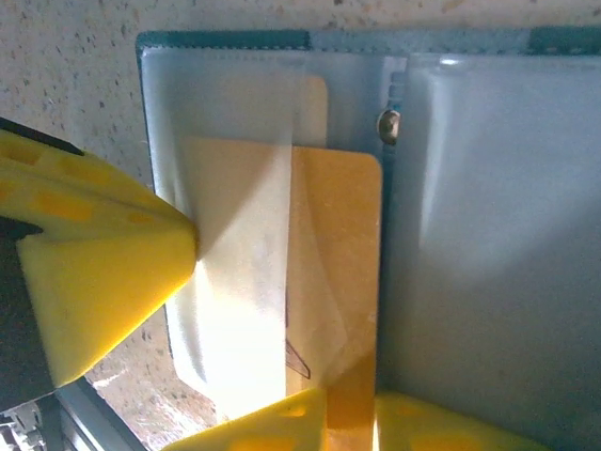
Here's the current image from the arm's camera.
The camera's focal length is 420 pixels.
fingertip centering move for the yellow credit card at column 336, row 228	0.3 centimeters left / 4.1 centimeters up.
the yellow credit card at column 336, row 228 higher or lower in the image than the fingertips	Higher.
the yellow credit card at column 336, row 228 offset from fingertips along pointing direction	0.6 centimeters.
